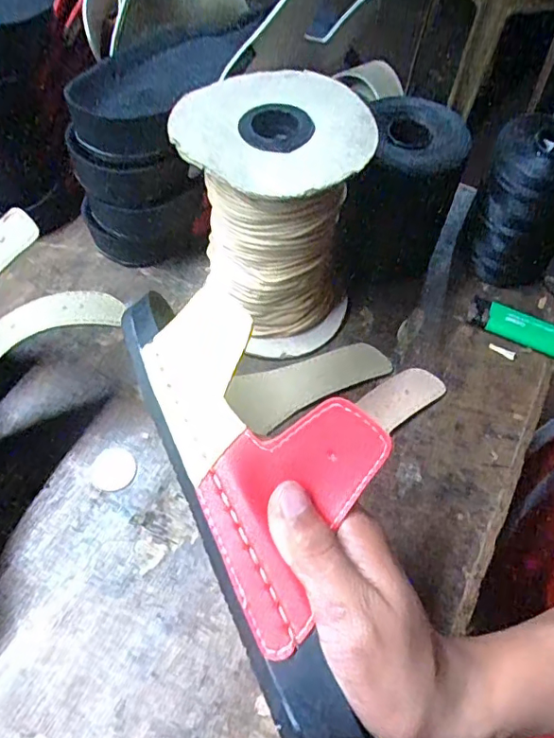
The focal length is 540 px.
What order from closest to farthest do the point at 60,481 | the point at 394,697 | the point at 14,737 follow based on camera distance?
the point at 394,697, the point at 14,737, the point at 60,481

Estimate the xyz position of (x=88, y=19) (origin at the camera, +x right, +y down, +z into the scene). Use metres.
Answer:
(-0.123, -0.227, 0.355)

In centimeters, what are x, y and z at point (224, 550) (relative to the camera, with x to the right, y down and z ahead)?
(-2.2, 7.5, 22.4)

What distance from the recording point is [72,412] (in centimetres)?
34.5

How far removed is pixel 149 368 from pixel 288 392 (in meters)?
0.124

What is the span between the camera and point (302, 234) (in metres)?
0.294

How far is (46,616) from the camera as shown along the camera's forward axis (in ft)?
0.930

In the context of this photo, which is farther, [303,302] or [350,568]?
[303,302]

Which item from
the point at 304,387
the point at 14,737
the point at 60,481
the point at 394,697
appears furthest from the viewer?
the point at 304,387

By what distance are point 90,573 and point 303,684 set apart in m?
0.141

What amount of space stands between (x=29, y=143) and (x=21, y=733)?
0.378m

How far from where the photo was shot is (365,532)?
22.7 centimetres

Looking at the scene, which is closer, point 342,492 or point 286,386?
point 342,492

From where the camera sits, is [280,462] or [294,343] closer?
[280,462]

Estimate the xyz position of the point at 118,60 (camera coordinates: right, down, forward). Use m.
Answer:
(-0.103, -0.200, 0.353)

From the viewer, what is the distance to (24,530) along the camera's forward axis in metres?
0.306

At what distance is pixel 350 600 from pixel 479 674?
7.4cm

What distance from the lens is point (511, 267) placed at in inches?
15.17

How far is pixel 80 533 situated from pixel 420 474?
20.1 centimetres

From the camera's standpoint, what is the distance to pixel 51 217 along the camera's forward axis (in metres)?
0.416

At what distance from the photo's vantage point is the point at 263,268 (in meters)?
0.316

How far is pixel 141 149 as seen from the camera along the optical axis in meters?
0.322

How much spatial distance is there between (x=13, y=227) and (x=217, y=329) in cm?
13.4
